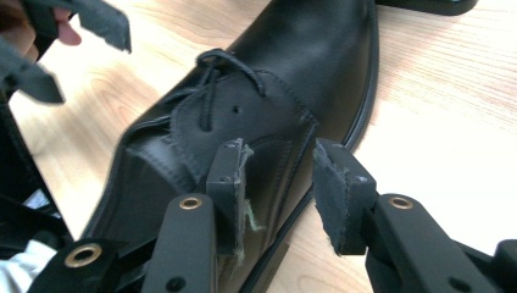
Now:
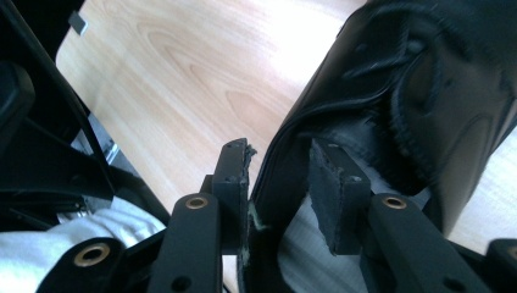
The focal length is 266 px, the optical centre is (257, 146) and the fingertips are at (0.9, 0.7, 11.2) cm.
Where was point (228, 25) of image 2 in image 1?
[155, 73]
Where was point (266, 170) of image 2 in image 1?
[112, 186]
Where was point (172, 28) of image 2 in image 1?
[111, 76]
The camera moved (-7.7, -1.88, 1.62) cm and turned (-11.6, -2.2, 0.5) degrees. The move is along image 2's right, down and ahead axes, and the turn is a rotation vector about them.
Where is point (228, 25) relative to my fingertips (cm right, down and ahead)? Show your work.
Same point in image 1: (155, 73)
Lens distortion: small
Without the rotation = (155, 73) rotated by (11.6, 2.2, -0.5) degrees = (158, 13)
Disparity in x = 158 - 228 = -70 px
Pixels from centre = 158 - 257 = -99 px
Depth = (focal length * move right - pixels from centre * move ahead) / disparity = (266 * (-7.7) - (-99) * 1.62) / (-70) = (-2048.2 - (-160.38)) / (-70) = -1887.82 / (-70) = 27.0 cm
Right of the camera = (x - centre x) * depth / focal length = (228 - 257) * 27.0 / 266 = -2.9 cm
Down from the camera = (y - centre y) * depth / focal length = (25 - 146) * 27.0 / 266 = -12.3 cm
Offset = (right, down, depth) - fingertips = (-2.9, -12.3, 27.0) - (0.9, 0.7, 11.2) = (-3.8, -13.0, 15.8) cm
Between the fingers? no
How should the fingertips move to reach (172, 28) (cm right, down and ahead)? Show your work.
Same point in image 1: (111, 76)
Lens distortion: small
Without the rotation = (111, 76) rotated by (11.6, 2.2, -0.5) degrees = (113, 18)
Disparity in x = 113 - 172 = -59 px
Pixels from centre = 113 - 257 = -144 px
Depth = (focal length * move right - pixels from centre * move ahead) / disparity = (266 * (-7.7) - (-144) * 1.62) / (-59) = (-2048.2 - (-233.28)) / (-59) = -1814.92 / (-59) = 30.8 cm
Right of the camera: about -10.0 cm
Down from the camera: about -13.7 cm
Offset = (right, down, depth) - fingertips = (-10.0, -13.7, 30.8) - (0.9, 0.7, 11.2) = (-10.9, -14.4, 19.6) cm
Between the fingers? no
